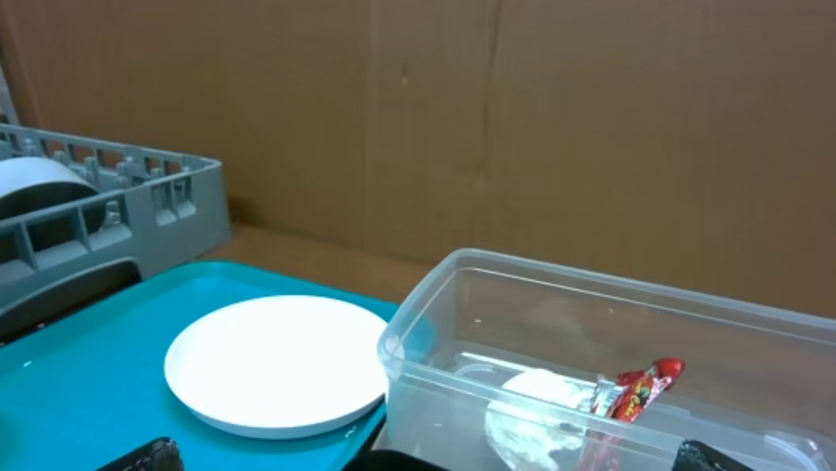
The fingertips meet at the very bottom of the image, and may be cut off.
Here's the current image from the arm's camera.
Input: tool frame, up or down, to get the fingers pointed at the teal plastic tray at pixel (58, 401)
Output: down
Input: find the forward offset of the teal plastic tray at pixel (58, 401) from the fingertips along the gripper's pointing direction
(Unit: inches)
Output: 9.0
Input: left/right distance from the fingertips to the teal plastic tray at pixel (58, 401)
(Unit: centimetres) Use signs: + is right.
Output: -27.2
